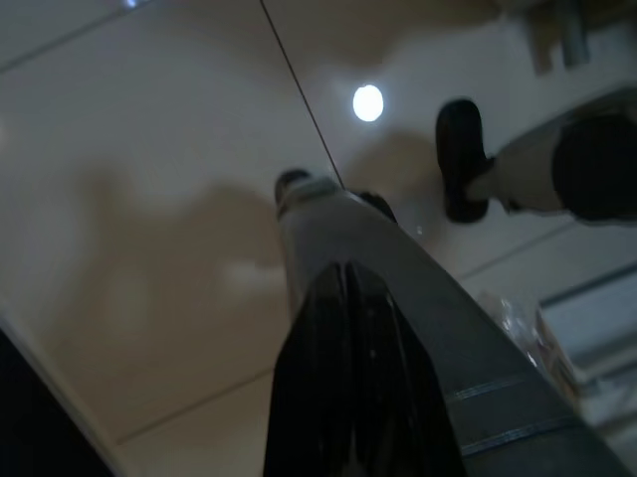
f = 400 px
Q: what is distance of pixel column 388, row 48 to the camera
A: Roughly 22.8in.
Q: I'd like to know how much farther pixel column 535, row 308 is than pixel column 338, row 329 from where the camera is.
A: Roughly 23.9in.
Q: Checking: how far is pixel column 438, row 178 from my camera right now?
A: Roughly 25.0in.
Q: Is pixel column 134, row 445 less than 51in away from where the picture was taken?
A: Yes.
